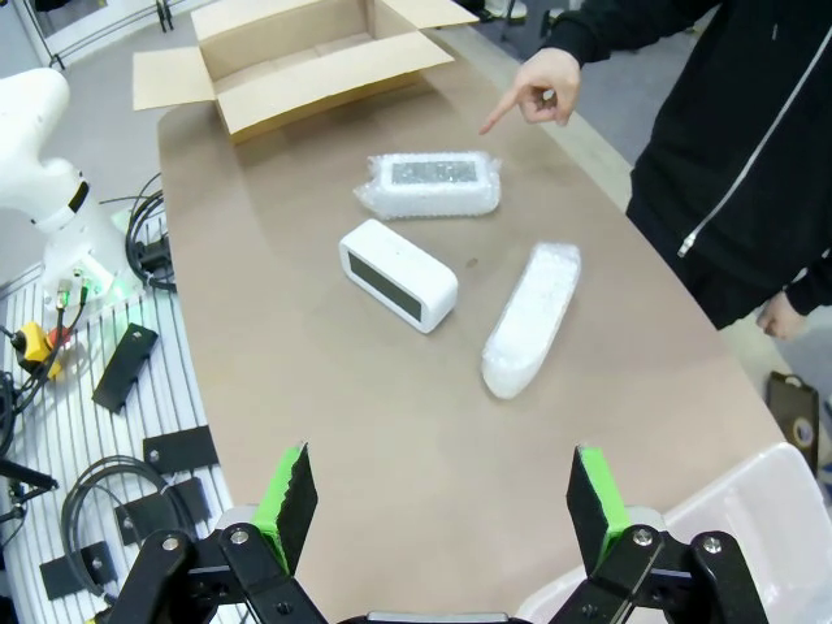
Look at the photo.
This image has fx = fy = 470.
How wide does the bubble wrap at (518, 345) measure?
56mm.
